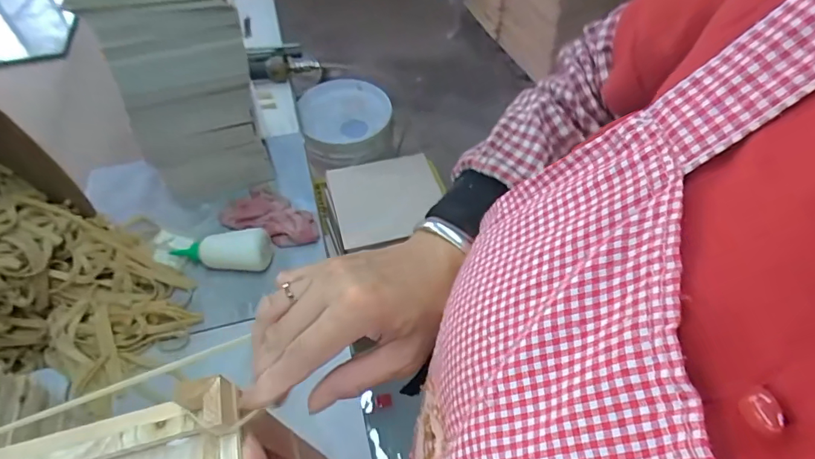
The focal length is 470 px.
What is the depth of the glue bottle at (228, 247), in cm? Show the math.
Opposite edges: (169, 252), (273, 252)
True size: about 16.0 cm
Apparent size = 273 - 169 = 104 px
Distance from the camera = focal length * true size / apparent size = 470 * 16.0 / 104 = 72.3 cm
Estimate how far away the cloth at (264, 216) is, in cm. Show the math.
Opposite edges: (228, 204), (319, 237)
True size: about 16.4 cm
Apparent size = sqrt((319 - 228)^2 + (237 - 204)^2) = 97 px
Distance from the camera = focal length * true size / apparent size = 470 * 16.4 / 97 = 79.5 cm
